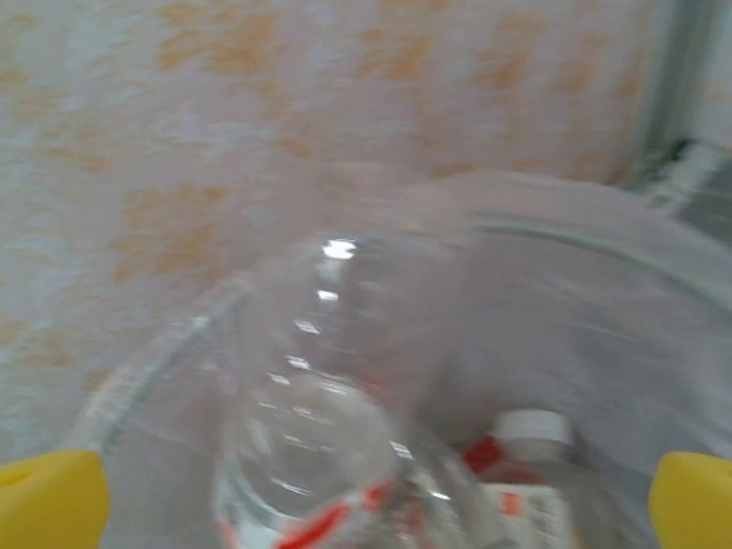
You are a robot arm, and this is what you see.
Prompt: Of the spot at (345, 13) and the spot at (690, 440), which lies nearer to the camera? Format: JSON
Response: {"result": "spot at (690, 440)"}

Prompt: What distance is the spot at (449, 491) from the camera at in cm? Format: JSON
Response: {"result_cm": 31.7}

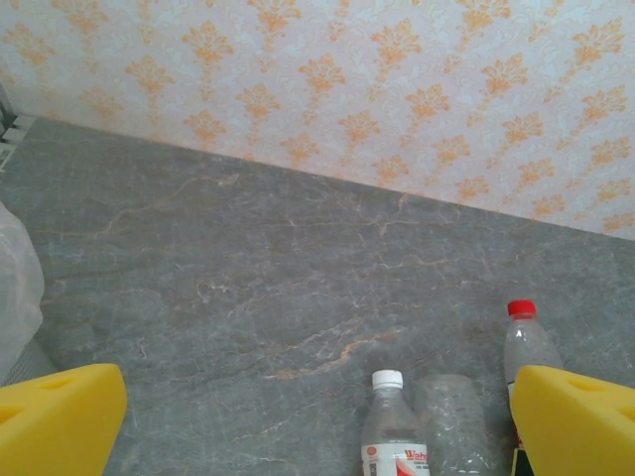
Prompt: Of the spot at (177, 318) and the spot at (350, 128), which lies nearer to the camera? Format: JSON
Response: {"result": "spot at (177, 318)"}

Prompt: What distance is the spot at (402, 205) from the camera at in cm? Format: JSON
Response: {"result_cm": 62.0}

